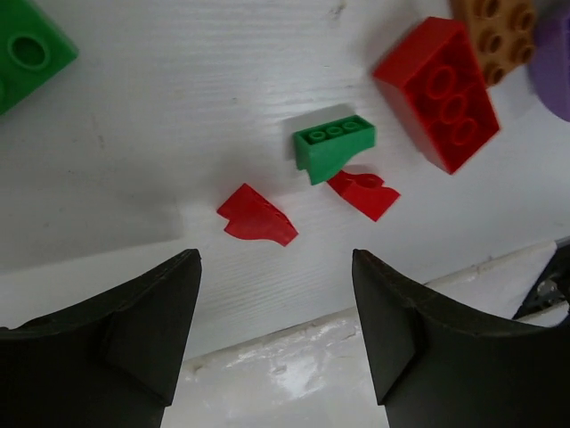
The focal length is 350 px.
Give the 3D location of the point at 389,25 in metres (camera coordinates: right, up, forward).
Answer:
(0.041, 0.078, 0.140)

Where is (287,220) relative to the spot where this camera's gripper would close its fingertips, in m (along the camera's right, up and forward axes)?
(0.006, 0.015, 0.018)

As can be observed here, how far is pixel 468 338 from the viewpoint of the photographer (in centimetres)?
5.2

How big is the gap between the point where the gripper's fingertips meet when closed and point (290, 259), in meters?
0.046

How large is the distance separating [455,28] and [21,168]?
0.162 metres

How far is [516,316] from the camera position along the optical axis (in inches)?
14.79

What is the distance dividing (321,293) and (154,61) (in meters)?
0.162

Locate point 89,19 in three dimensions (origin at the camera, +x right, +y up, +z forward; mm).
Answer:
(-59, 60, 103)

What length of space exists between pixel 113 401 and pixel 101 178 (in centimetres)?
8.3

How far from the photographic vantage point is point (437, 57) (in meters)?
0.137

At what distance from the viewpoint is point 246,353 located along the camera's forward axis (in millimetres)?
225

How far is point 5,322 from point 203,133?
11.9 cm

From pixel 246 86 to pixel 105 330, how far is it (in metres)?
0.097

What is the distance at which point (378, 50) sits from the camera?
0.144 metres

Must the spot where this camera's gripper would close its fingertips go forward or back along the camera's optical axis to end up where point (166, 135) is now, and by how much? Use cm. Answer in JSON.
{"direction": "back", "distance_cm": 1.8}

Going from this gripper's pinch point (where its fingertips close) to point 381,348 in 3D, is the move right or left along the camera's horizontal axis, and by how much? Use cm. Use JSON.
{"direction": "right", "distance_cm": 3.3}

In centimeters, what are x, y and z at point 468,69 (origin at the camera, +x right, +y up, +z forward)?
(7.5, 6.1, 14.2)

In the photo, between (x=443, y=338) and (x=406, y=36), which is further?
(x=406, y=36)

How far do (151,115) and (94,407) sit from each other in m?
0.094

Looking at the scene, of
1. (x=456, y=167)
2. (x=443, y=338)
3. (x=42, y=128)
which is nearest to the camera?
(x=443, y=338)

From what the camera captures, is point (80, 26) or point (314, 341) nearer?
point (80, 26)

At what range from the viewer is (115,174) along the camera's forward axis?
0.132m

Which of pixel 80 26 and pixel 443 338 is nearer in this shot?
pixel 443 338

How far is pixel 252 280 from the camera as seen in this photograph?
19.3 centimetres

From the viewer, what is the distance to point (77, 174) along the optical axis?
12.7 centimetres

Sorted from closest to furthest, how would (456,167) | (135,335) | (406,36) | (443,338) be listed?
(443,338) < (135,335) < (406,36) < (456,167)

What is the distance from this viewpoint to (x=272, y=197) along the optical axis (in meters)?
0.166
